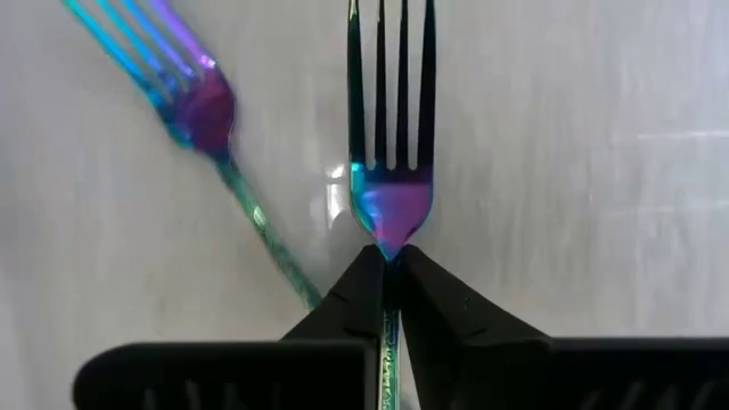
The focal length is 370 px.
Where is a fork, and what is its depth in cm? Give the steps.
Location: (391, 191)
Edge pixels: (352, 205), (431, 205)
Apparent span = 431 - 352 = 79 px
Real span ≈ 2.2 cm
Distance from the camera = focal length × real span / apparent span = 370 × 2.2 / 79 = 10.3 cm
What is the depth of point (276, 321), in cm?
12.0
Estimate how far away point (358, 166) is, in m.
0.107
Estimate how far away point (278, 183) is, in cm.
11.8
